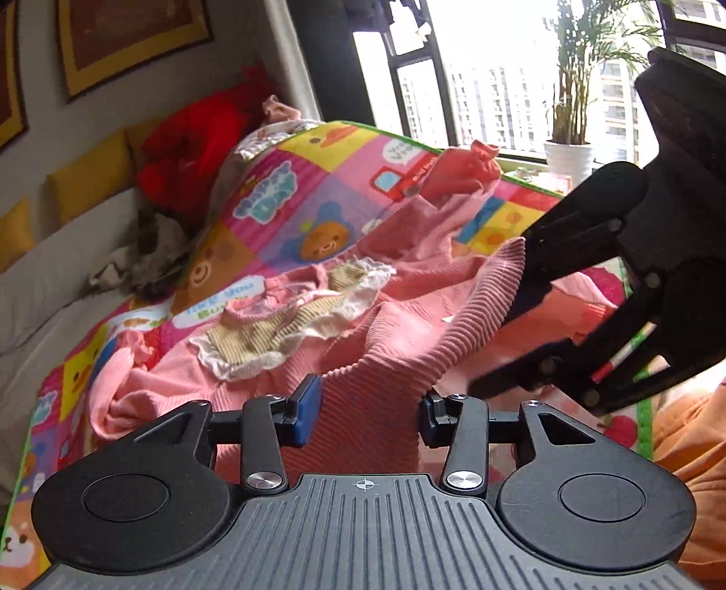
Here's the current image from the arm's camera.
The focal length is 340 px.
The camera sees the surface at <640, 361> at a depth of 10.3 centimeters.
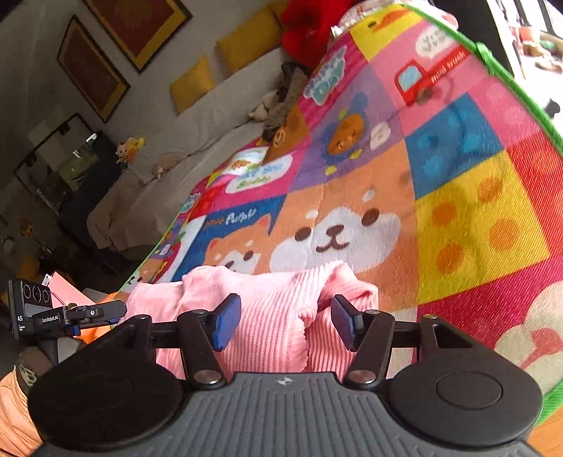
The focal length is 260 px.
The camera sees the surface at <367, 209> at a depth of 27.1 centimeters.
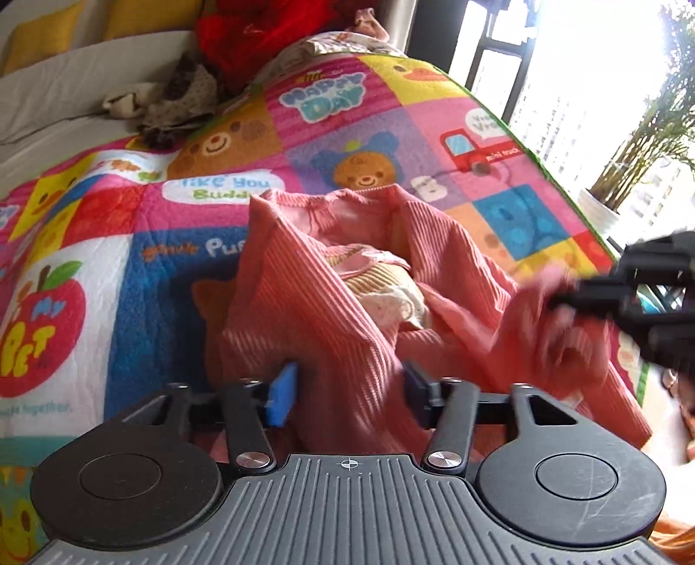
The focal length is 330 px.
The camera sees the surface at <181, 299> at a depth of 22.5 centimeters.
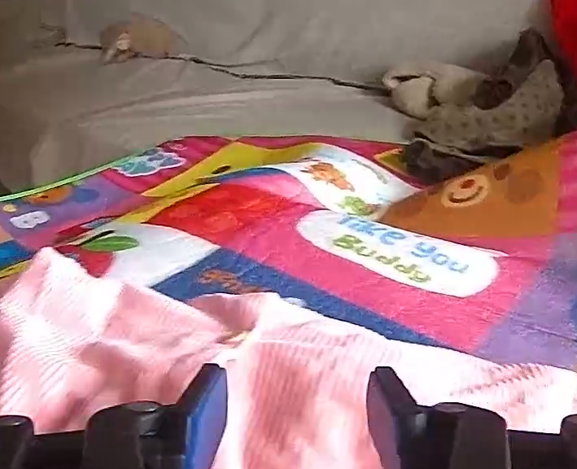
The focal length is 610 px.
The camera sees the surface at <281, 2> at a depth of 147.9 centimeters.
